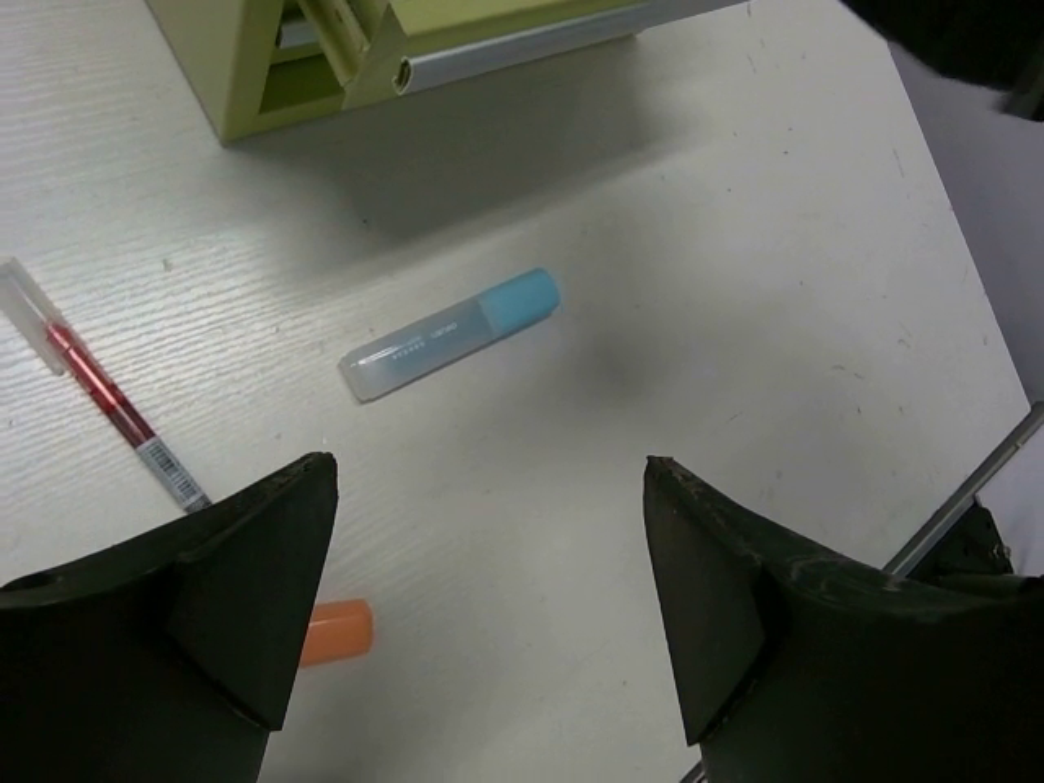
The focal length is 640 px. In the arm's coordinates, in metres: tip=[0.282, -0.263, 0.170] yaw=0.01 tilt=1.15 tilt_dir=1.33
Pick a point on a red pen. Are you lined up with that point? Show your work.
Red pen: pixel (26, 305)
Spot straight below the gripper: (326, 495)
Offset right in the image: about -0.117 m
Offset up in the image: about 0.068 m
Image right, in the arm's axes = (cos(yaw), sin(yaw)) = (cos(0.01), sin(0.01)) = (1.000, 0.010)
Image up, in the arm's axes = (-sin(yaw), cos(yaw)) = (-0.010, 1.000)
Move = offset right * image right + offset up * image up = -0.117 * (1.000, 0.010) + 0.068 * (-0.010, 1.000) = (-0.118, 0.067) m
Target = tip + move = (0.282, -0.263) + (-0.118, 0.067) = (0.164, -0.196) m
Distance to move = sqrt((-0.118)^2 + 0.067^2) = 0.136 m
Lined up (within 0.02 m)? 0.136 >= 0.02, so no
